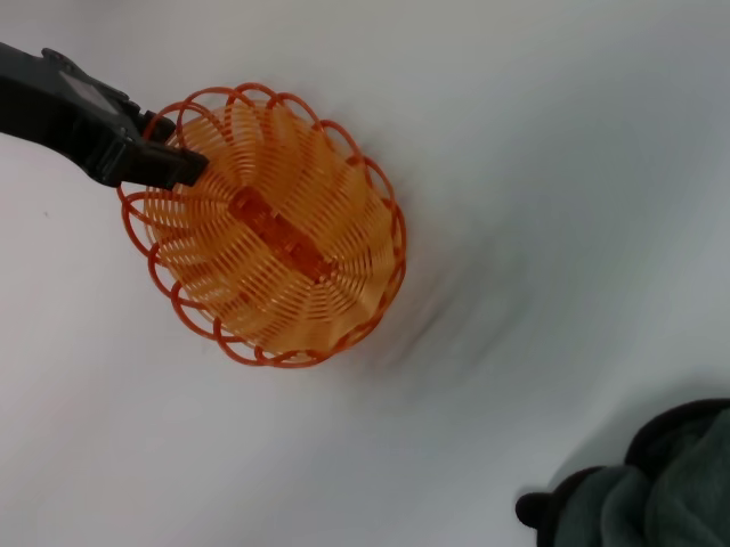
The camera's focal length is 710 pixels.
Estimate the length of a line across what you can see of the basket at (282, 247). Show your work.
Physical span ≈ 15.6 cm
Edge pixels: (178, 102), (353, 343)
Span in the image = √((353 - 178)² + (343 - 102)²) = 298 px
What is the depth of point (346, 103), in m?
0.365
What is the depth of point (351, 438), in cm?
35.5
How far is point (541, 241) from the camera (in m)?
0.343
